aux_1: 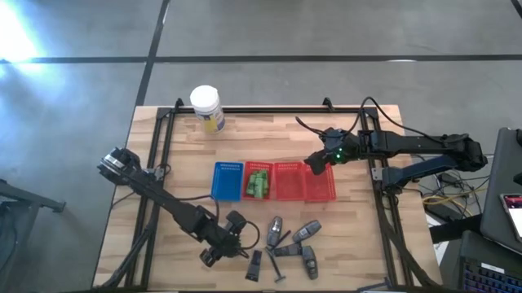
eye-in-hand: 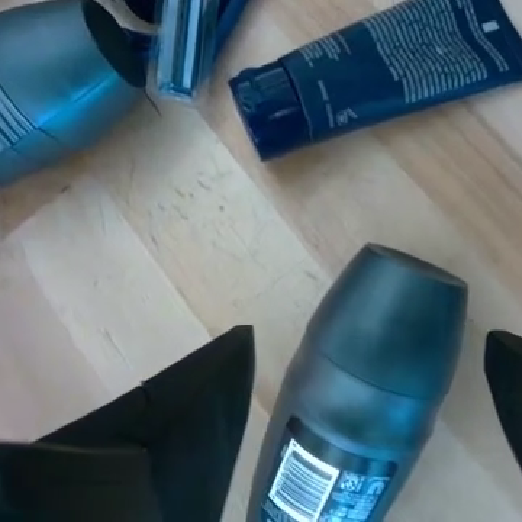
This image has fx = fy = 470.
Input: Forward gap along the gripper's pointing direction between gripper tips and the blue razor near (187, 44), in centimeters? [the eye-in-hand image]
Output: 8.0 centimeters in the pointing direction.
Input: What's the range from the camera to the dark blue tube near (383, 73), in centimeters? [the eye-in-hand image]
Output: Maybe 15.2 centimeters.
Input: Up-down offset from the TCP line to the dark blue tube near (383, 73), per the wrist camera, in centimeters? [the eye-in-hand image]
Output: Moving 6.2 centimeters up aligns it.
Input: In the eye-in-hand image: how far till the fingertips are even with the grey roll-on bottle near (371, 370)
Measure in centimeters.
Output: Estimated 0.8 centimeters.
